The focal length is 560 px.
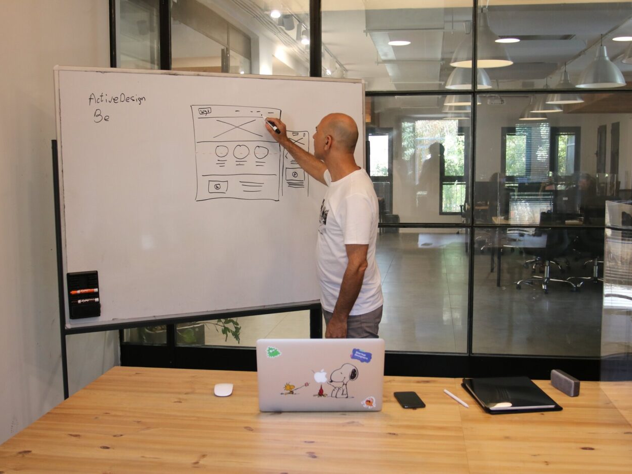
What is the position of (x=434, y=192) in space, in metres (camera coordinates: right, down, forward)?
(0.75, -0.28, 3.52)

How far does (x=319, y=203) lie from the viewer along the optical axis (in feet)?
9.57

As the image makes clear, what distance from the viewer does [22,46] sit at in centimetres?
270

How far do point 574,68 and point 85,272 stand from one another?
294 centimetres

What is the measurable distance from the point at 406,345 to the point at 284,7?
2300mm

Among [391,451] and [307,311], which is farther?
[307,311]

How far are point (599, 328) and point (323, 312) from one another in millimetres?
1954

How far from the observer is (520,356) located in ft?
11.5

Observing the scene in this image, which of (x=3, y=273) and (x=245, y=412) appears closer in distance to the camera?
(x=245, y=412)

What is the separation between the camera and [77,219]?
2548mm

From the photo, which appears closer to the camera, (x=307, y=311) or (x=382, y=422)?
(x=382, y=422)

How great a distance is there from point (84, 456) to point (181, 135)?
5.23 ft

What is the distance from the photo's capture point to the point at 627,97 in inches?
130

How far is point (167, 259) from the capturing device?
270 cm

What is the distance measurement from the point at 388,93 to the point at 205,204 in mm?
1464

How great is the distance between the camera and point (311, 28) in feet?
11.5

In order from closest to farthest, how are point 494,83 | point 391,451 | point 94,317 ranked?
point 391,451, point 94,317, point 494,83

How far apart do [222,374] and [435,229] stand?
190 cm

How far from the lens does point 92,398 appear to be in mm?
1861

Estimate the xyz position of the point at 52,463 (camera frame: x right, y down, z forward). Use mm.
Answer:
(-671, 577, 1444)

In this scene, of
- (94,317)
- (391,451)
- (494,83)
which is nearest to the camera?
(391,451)

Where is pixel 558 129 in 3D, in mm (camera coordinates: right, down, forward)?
(1464, -649, 3354)

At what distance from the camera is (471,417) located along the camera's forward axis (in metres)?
1.69
